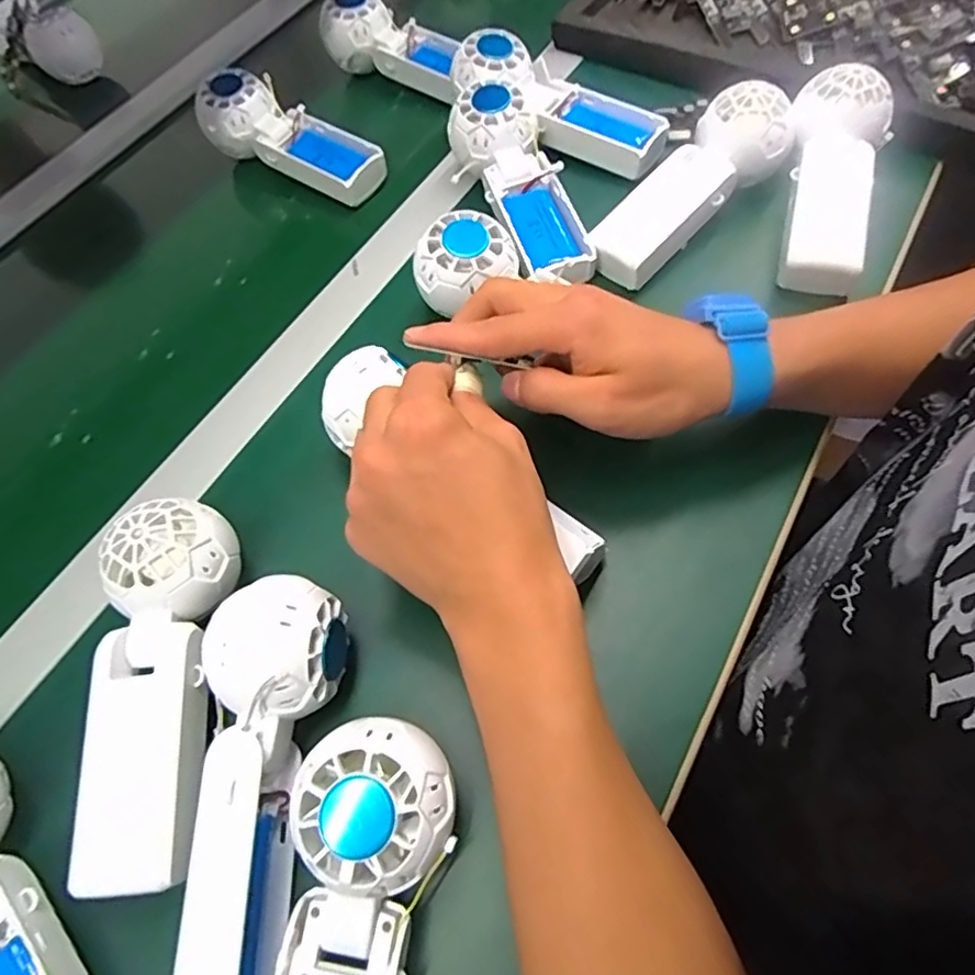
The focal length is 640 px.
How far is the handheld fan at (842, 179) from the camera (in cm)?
42.1
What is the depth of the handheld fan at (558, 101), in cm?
48.3
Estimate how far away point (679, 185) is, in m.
0.417
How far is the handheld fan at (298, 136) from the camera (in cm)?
51.9
